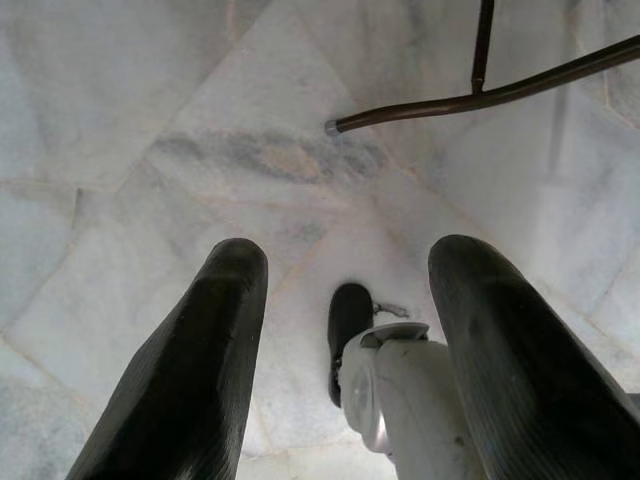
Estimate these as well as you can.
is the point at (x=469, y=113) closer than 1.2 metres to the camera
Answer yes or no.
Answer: Yes
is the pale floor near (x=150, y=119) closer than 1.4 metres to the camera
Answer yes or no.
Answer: Yes
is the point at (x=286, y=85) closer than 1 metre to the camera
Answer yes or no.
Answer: Yes
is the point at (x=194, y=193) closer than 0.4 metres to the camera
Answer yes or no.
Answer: No
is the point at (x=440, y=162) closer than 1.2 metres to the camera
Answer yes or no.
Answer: Yes
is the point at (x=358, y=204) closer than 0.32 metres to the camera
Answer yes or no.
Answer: No
